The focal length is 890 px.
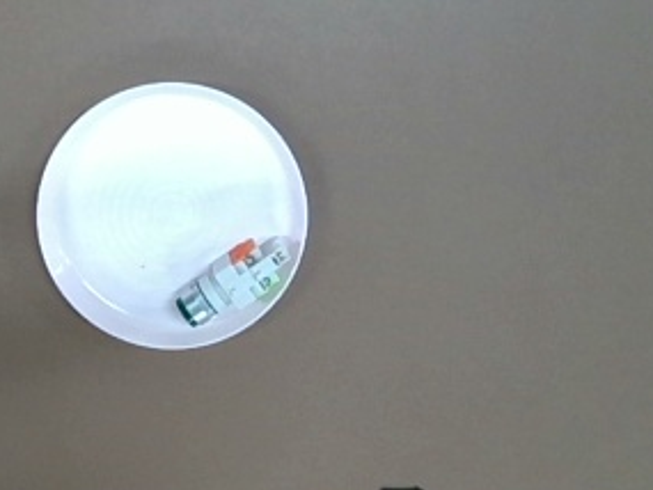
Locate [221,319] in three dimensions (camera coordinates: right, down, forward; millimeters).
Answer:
(-73, 51, 613)

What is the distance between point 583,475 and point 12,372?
0.423 m

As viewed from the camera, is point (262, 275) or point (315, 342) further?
point (315, 342)

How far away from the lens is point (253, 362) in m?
0.643

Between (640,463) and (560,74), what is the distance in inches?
11.50

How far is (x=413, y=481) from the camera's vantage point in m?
0.680

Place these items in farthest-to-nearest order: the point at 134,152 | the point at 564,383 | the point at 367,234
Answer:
the point at 564,383, the point at 367,234, the point at 134,152

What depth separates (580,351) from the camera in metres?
0.678

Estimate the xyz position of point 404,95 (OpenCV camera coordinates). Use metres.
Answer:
(0.052, -0.103, 0.620)

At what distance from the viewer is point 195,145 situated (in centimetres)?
60.0

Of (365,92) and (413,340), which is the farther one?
(413,340)

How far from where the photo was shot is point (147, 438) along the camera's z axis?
643 mm

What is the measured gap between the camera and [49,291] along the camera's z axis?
24.04 inches

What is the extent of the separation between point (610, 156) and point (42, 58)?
39.8 cm

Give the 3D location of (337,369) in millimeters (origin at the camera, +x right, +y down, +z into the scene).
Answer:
(6, 89, 653)

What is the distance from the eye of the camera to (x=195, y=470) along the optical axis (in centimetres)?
65.4

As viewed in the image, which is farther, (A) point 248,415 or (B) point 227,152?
(A) point 248,415

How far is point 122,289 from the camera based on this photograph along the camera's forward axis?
61.4cm

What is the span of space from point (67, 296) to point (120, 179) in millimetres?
88

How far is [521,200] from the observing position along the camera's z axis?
648mm

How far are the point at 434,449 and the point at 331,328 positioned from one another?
0.393 feet

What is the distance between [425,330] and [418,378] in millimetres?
36

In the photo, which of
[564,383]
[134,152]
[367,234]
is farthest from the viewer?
[564,383]
